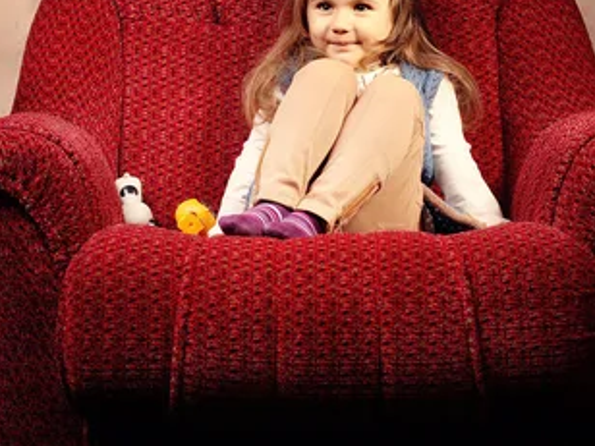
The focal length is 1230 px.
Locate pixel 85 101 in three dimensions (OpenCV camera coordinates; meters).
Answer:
(-0.38, -0.22, 2.19)

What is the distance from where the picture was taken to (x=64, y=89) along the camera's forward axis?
7.18 ft

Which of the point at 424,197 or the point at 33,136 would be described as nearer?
the point at 33,136

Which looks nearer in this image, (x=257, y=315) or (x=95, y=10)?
(x=257, y=315)

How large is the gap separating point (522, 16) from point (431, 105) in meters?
0.29

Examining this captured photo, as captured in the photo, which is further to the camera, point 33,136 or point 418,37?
point 418,37

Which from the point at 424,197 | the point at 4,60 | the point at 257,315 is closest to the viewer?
the point at 257,315

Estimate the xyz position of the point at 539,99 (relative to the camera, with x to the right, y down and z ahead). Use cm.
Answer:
(44, -23, 227)

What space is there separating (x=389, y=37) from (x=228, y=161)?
37cm

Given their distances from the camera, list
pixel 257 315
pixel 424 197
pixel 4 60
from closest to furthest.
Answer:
1. pixel 257 315
2. pixel 424 197
3. pixel 4 60

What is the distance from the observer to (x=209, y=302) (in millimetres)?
1572

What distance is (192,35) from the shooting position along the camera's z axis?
234 cm

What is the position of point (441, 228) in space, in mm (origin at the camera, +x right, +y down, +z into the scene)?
(251, 10, 2182)

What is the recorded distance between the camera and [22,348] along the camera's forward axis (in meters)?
1.72

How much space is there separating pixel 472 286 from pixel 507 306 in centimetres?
5

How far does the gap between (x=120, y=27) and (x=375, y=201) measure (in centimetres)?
66

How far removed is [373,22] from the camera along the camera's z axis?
7.31ft

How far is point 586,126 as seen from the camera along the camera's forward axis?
6.15ft

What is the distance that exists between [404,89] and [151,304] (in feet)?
2.17

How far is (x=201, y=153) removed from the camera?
7.51 ft

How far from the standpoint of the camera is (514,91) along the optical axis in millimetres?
2312

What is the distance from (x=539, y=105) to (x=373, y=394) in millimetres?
872

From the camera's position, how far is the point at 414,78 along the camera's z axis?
2.24 metres
